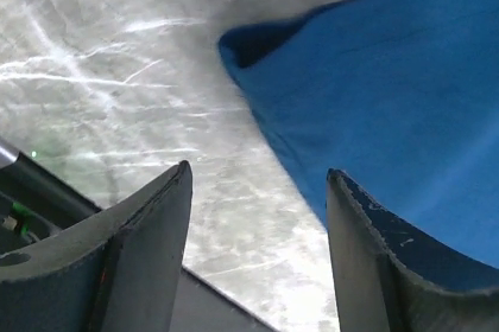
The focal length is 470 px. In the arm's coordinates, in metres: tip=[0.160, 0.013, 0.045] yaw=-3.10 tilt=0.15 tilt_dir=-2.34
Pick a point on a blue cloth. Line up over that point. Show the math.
Blue cloth: at (482, 91)
Going straight down, the gripper lands at: (251, 98)
Offset right in the picture ≈ 0.086 m
Offset up in the picture ≈ 0.004 m
Picture right, in the arm's axes = (cos(yaw), sin(yaw)) = (cos(-3.10), sin(-3.10)) = (-0.999, -0.042)
Picture up, in the arm's axes = (-sin(yaw), cos(yaw)) = (0.042, -0.999)
Move = offset right × picture right + offset up × picture up = 0.086 × (-0.999, -0.042) + 0.004 × (0.042, -0.999) = (-0.086, -0.008) m
Goal = tip + move = (0.160, 0.013) + (-0.086, -0.008) = (0.074, 0.005) m
Length of the move = √((-0.086)² + (-0.008)²) = 0.086 m
Already lined up (within 0.02 m)? 0.086 ≥ 0.02, so no
